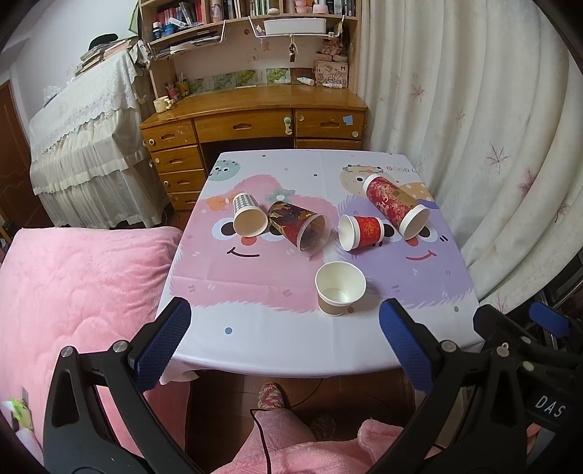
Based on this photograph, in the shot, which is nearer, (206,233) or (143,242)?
(206,233)

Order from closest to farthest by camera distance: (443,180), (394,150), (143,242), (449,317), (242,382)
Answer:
1. (449,317)
2. (443,180)
3. (143,242)
4. (394,150)
5. (242,382)

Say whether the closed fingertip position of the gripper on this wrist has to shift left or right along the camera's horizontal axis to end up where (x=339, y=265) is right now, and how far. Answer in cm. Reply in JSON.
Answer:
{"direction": "right", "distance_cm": 8.8}

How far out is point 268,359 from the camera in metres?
0.337

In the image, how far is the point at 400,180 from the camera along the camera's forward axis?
0.654 m

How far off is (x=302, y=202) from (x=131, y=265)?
59.1 cm

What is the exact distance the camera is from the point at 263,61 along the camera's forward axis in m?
1.236

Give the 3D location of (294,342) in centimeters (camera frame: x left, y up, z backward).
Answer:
(-1.4, -19.6, -35.7)

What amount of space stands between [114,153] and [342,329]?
1.439 m

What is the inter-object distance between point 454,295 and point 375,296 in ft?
0.668

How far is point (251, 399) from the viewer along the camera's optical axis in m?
0.826

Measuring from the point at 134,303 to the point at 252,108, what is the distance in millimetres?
984

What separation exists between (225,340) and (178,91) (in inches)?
64.03

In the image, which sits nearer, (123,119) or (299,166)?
(299,166)

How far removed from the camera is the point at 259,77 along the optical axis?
1.322 meters

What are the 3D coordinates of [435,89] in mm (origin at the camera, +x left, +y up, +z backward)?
(-448, 422, -459)

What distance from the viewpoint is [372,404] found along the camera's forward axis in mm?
753

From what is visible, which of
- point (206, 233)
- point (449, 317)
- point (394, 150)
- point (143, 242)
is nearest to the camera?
point (449, 317)

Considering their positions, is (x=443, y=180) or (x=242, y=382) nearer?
(x=443, y=180)

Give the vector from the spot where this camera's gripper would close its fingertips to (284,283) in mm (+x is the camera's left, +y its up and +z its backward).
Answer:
(3, -70, -306)

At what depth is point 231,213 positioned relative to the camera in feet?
1.883

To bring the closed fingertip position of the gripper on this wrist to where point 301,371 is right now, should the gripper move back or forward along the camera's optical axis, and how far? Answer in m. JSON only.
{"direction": "forward", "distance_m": 0.192}

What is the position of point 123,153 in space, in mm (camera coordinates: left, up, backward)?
(977, 462, -1027)

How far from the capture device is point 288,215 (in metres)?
0.460

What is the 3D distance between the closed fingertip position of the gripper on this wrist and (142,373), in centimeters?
9.2

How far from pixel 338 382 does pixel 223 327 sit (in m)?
0.806

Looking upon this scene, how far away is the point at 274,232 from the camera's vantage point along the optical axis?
1.718 ft
